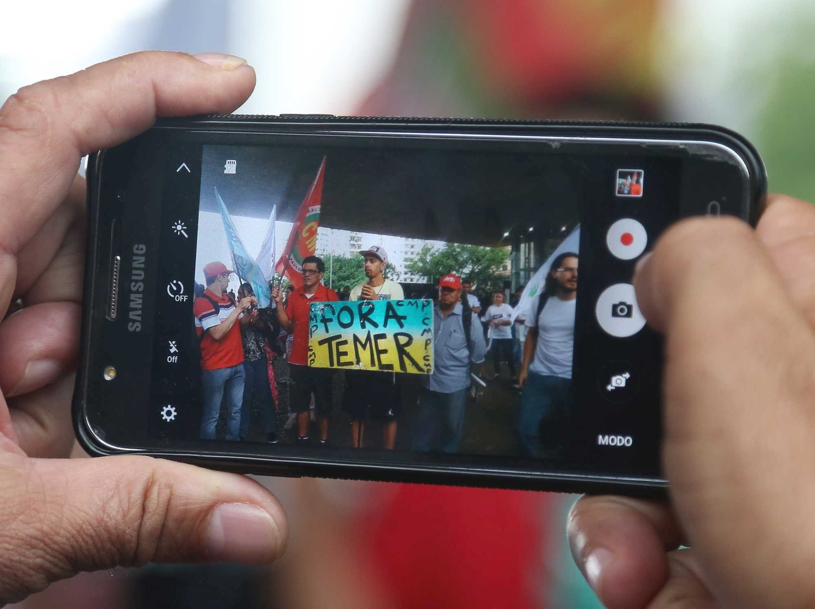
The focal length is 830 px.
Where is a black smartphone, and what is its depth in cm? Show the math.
Location: (435, 276)
Edge pixels: (83, 310), (753, 217)
Span in pixels = sqrt((753 - 83)^2 + (310 - 217)^2) = 676 px
Actual span ≈ 14.2 cm
Depth = focal length * actual span / span in pixels = 830 * 14.2 / 676 = 17.4 cm
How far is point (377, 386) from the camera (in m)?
0.174
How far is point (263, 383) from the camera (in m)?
0.176
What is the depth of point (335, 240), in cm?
17.5
